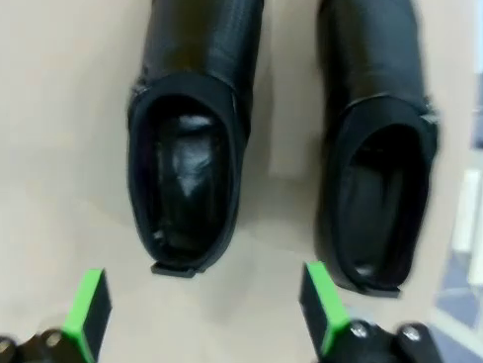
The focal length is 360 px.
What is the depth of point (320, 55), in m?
0.255
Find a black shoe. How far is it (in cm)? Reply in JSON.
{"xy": [192, 94], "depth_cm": 18.8}
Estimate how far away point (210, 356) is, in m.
0.319
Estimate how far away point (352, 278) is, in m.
0.194
